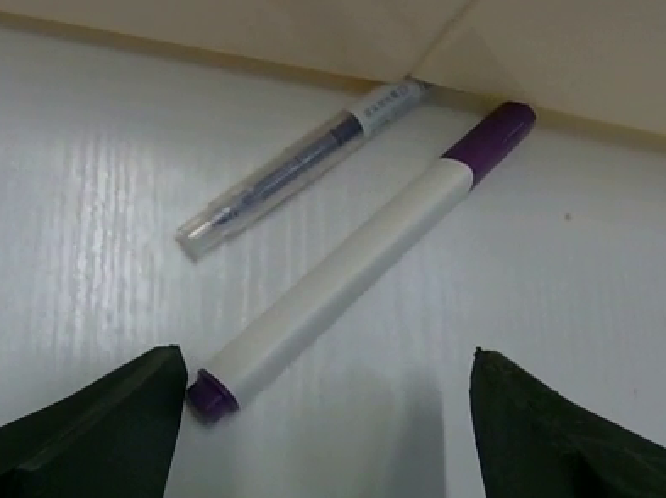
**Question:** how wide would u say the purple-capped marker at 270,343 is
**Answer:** roughly 1.3 cm

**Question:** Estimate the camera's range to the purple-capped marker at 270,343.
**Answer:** roughly 16.0 cm

